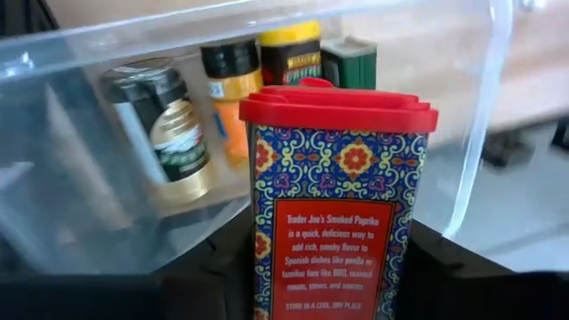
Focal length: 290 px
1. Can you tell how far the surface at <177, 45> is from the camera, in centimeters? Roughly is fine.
Around 24 centimeters.
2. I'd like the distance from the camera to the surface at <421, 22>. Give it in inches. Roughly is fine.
Around 11 inches.
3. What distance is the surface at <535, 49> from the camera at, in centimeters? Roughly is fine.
Around 33 centimeters.
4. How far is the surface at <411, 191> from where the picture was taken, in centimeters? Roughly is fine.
Around 7 centimeters.
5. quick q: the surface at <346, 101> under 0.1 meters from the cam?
Yes.
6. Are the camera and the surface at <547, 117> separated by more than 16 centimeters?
Yes.
